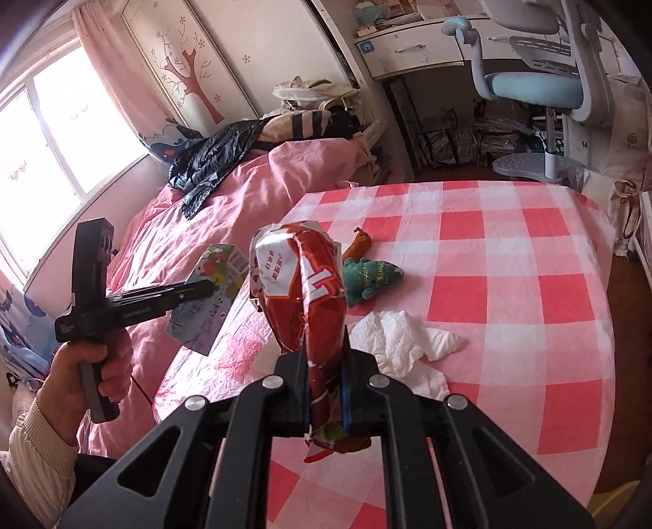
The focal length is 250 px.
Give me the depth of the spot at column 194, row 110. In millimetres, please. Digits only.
1212

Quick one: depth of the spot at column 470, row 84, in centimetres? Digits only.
93.7

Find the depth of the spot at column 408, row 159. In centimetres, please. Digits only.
117.1

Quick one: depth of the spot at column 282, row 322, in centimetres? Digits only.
12.7

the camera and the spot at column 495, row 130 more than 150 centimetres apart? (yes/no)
No.

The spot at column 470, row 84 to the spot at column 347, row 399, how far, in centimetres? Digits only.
163.3

